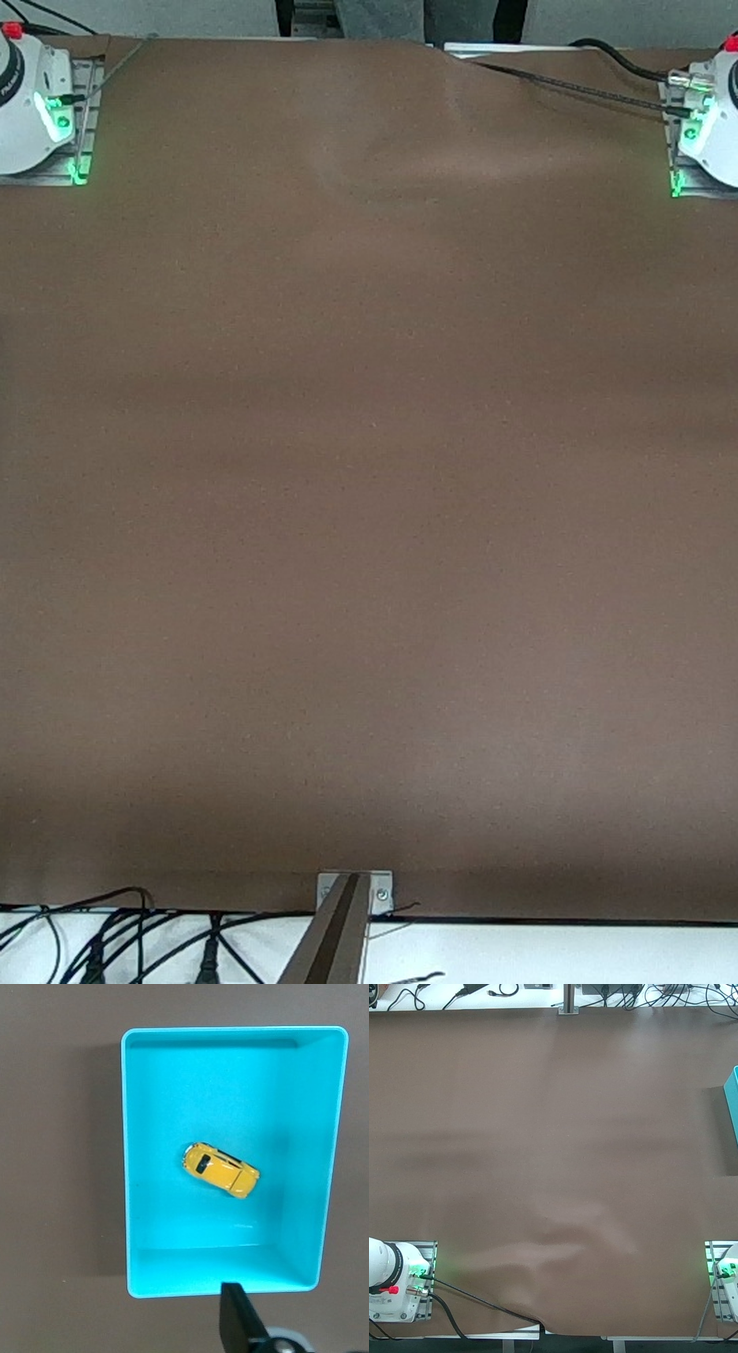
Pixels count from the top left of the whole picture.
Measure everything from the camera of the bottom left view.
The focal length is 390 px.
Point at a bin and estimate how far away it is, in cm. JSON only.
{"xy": [234, 1032], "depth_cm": 42.2}
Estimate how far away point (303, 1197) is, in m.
0.508
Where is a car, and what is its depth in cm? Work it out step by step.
Pixel: (219, 1171)
Opposite edges: (185, 1151), (254, 1187)
Span in the image = sqrt((254 - 185)^2 + (1187 - 1151)^2) = 78 px
Real span: about 10.8 cm
Depth = focal length * real span / span in the image = 390 * 10.8 / 78 = 54.0 cm
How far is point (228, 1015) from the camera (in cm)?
49.6
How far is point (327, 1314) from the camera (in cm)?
61.6
